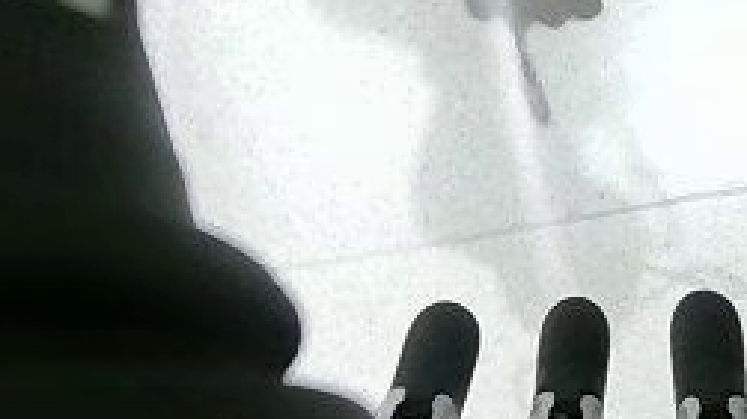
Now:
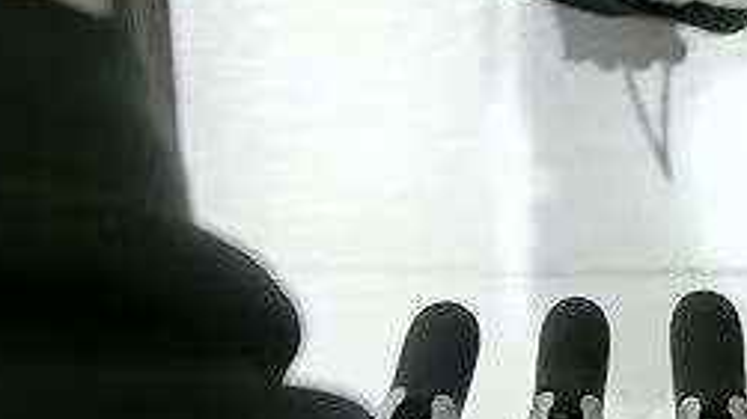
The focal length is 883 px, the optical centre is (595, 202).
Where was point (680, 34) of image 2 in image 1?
out of view
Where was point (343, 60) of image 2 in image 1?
[326, 41]
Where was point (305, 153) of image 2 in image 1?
[303, 143]
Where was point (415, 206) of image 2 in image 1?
[427, 178]
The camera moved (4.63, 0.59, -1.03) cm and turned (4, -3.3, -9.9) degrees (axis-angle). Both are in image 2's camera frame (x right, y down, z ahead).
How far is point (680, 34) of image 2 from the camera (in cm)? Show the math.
Match in image 1: out of view, so can't triangulate
Depth ≈ 57.0 cm
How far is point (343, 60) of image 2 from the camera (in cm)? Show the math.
Match in image 1: (326, 41)
Lens distortion: small
With the camera's turn undone = (326, 41) rotated by (-4, 3.3, 9.9) degrees = (409, 67)
Disparity in x = 409 - 343 = 66 px
Pixels from centre = 409 - 595 = -186 px
Depth = (focal length · move right - pixels from centre · move ahead) / disparity = (883 · 4.63 - (-186) · (-1.03)) / 66 = (4088.29 - 191.58) / 66 = 3896.71 / 66 = 59.0 cm
